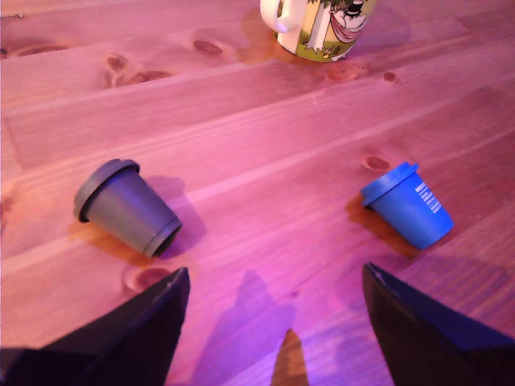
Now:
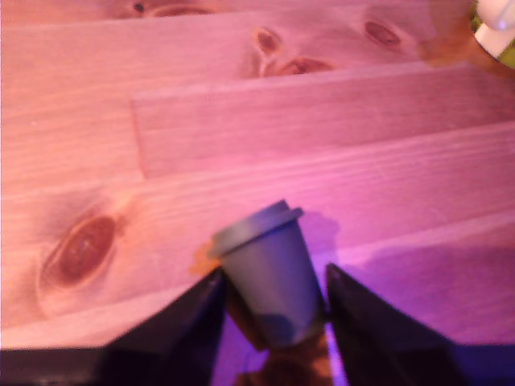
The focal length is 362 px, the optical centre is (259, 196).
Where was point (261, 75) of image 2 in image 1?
[114, 86]
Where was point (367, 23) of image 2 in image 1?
[195, 41]
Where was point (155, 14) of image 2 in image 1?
[18, 54]
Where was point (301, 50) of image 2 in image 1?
[144, 65]
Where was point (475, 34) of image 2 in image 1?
[277, 40]
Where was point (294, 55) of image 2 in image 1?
[139, 69]
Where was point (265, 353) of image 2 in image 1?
[138, 266]
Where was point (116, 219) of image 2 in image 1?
[2, 200]
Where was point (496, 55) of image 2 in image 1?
[293, 51]
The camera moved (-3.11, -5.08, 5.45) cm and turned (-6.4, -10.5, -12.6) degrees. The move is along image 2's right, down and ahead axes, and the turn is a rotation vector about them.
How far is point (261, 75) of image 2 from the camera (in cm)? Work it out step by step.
In image 1: (114, 86)
Lens distortion: small
Without the rotation = (114, 86) rotated by (6.4, 10.5, 12.6) degrees = (213, 25)
Shift in y = 25 − 75 = -50 px
Pixels from centre = 25 − 196 = -171 px
Depth = (focal length × move down − pixels from centre × move ahead) / shift = (362 × (-5.08) − (-171) × 5.45) / (-50) = (-1838.96 − (-931.95)) / (-50) = -907.01 / (-50) = 18.1 cm
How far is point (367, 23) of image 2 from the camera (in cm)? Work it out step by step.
In image 1: (195, 41)
Lens distortion: small
Without the rotation = (195, 41) rotated by (6.4, 10.5, 12.6) degrees = (301, -12)
Shift in x = 301 − 367 = -66 px
Pixels from centre = 301 − 259 = 42 px
Depth = (focal length × move right − pixels from centre × move ahead) / shift = (362 × (-3.11) − 42 × 5.45) / (-66) = (-1125.82 − 228.9) / (-66) = -1354.72 / (-66) = 20.5 cm
